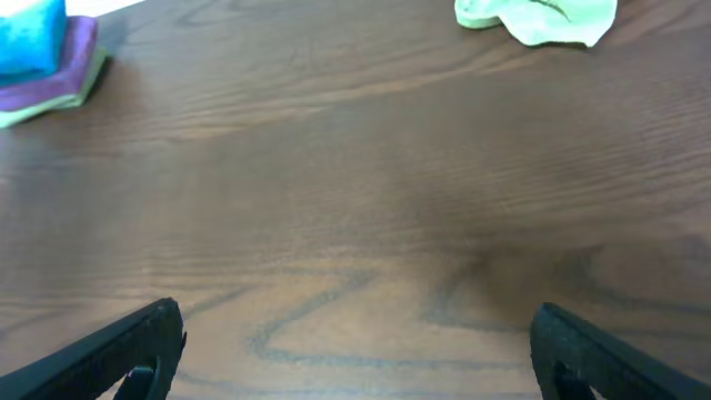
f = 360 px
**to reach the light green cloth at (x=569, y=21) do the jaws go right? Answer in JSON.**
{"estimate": true}

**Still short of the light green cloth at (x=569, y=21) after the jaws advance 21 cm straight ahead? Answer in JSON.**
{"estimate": true}

